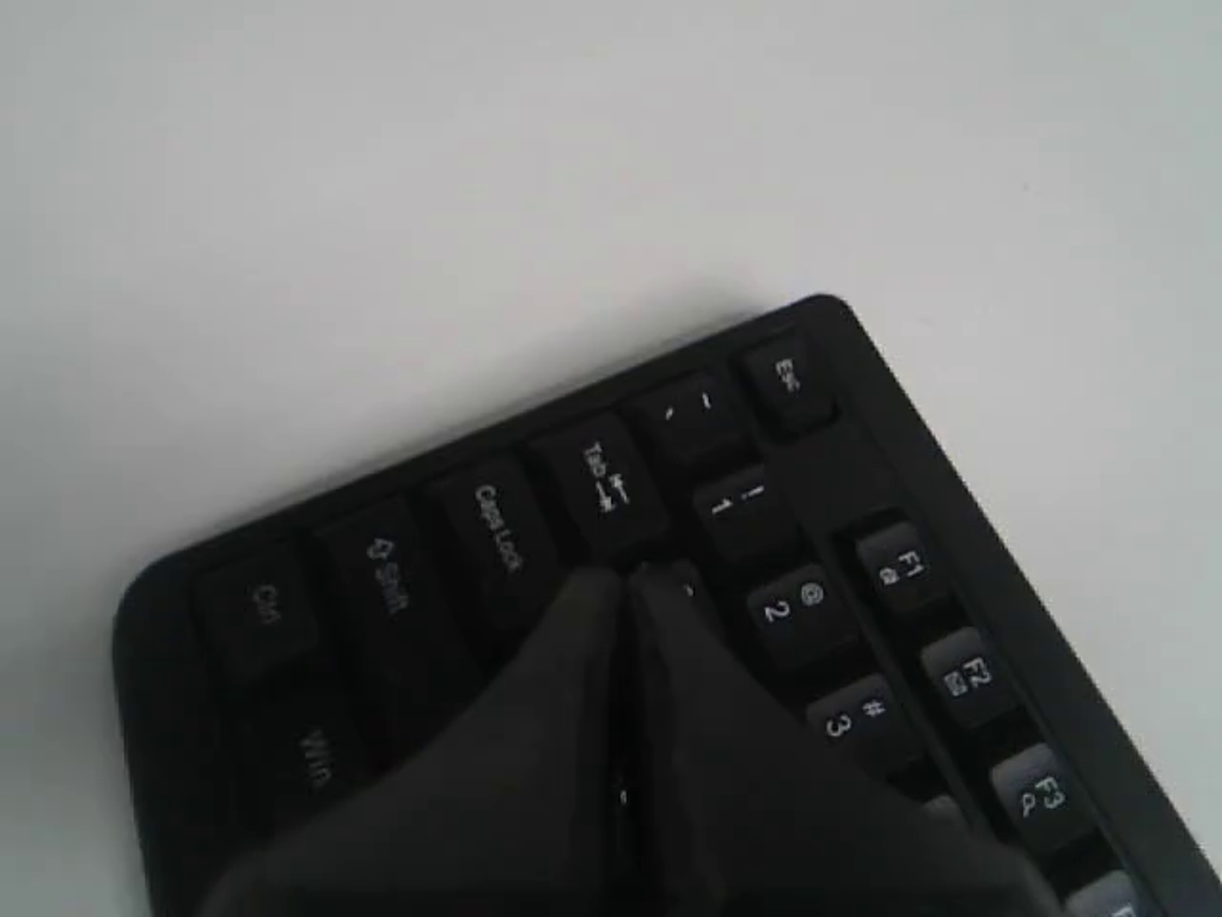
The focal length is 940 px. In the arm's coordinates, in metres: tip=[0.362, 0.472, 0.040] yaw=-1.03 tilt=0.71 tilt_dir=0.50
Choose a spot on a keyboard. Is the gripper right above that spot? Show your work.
Keyboard: pixel (298, 650)
Spot straight below the gripper: (602, 706)
Offset right in the picture: about -0.048 m
Offset up in the picture: about 0.007 m
Picture right, in the arm's axes = (cos(yaw), sin(yaw)) = (cos(-1.03), sin(-1.03)) = (0.515, -0.857)
Picture up, in the arm's axes = (-sin(yaw), cos(yaw)) = (0.857, 0.515)
Move = offset right * picture right + offset up * picture up = -0.048 * (0.515, -0.857) + 0.007 * (0.857, 0.515) = (-0.019, 0.045) m
Goal = tip + move = (0.362, 0.472) + (-0.019, 0.045) = (0.343, 0.517) m
Distance to move = sqrt((-0.019)^2 + 0.045^2) = 0.049 m
Lined up (within 0.02 m)? 0.049 >= 0.02, so no
